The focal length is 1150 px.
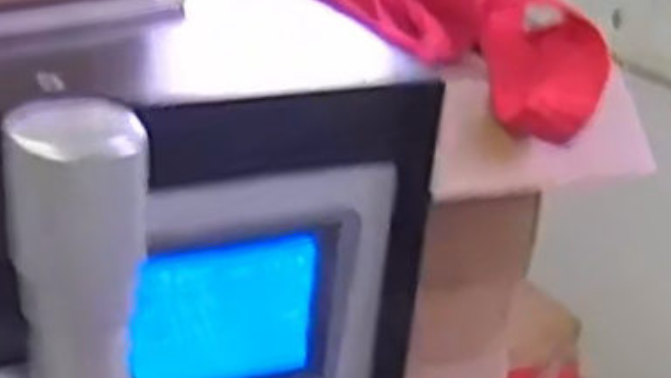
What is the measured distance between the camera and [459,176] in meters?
0.498

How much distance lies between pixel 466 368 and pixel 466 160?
0.161m

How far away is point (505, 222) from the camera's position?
57.2 cm

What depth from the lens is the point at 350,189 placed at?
13.92 inches

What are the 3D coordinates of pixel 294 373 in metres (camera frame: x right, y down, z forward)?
(-0.013, 0.060, 0.372)

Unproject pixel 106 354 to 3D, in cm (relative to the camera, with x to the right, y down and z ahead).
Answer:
(-4.0, 2.9, 20.0)

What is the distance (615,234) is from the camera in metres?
1.553

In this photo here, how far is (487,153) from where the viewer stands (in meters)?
0.501

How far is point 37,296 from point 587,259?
1442 millimetres

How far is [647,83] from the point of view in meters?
1.497

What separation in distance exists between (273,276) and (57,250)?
0.168 metres

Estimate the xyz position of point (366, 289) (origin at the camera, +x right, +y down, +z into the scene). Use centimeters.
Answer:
(1.0, 3.2, 37.0)

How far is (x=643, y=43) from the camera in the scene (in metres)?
1.589

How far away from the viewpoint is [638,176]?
1523 mm

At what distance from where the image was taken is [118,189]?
7.50 inches
